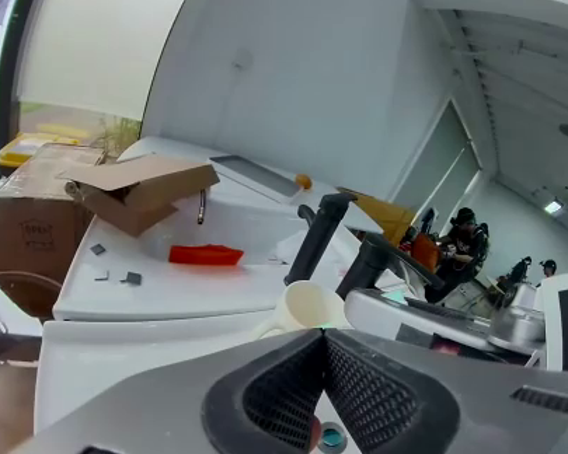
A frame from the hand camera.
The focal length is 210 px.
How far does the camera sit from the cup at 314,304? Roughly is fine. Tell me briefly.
The depth is 258 millimetres.

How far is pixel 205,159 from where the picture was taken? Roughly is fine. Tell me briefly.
Looks like 922 millimetres.

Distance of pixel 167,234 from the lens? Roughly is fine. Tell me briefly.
Around 388 millimetres.

